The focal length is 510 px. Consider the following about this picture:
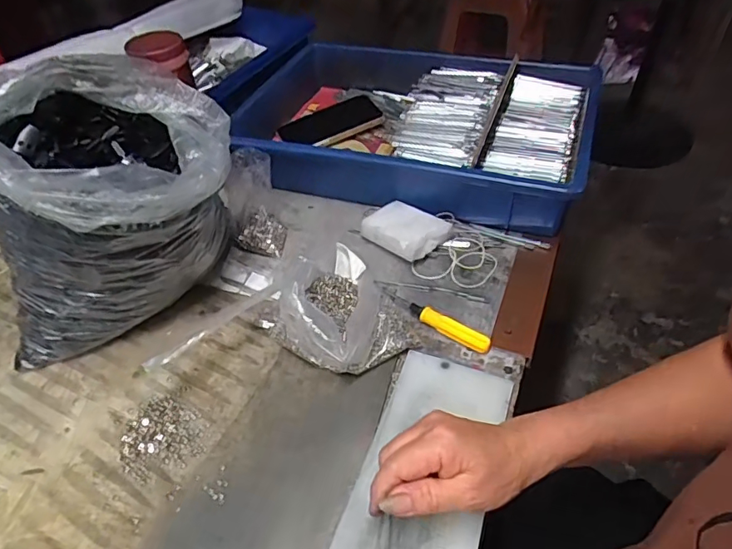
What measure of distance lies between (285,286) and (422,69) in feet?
1.379

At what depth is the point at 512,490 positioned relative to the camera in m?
0.323

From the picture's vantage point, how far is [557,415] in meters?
0.355

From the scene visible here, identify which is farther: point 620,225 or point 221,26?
point 620,225

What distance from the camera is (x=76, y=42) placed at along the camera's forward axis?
73.1cm

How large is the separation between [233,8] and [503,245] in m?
0.603

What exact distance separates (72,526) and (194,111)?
34.4 centimetres

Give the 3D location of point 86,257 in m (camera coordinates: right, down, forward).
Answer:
(-0.210, -0.013, 0.379)

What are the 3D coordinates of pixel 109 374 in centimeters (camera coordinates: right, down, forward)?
(-23.6, 9.2, 46.5)

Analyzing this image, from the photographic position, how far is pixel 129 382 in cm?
45.6

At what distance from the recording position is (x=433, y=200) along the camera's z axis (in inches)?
22.38

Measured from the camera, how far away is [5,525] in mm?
376

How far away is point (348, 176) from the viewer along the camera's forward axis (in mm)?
581

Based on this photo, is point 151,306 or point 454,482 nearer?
point 454,482

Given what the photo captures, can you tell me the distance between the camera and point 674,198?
1.314 m

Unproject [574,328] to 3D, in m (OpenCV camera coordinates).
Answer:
(0.495, 0.129, 1.204)

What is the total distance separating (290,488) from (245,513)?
36mm

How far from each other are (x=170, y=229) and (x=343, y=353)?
0.170 meters

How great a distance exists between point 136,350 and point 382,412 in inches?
9.54

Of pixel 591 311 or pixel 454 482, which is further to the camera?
pixel 591 311

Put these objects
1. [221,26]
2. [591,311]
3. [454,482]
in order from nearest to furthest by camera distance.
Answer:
[454,482] → [221,26] → [591,311]

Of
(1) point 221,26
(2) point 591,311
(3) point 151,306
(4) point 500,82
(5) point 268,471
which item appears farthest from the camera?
(2) point 591,311

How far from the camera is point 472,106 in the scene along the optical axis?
2.107ft
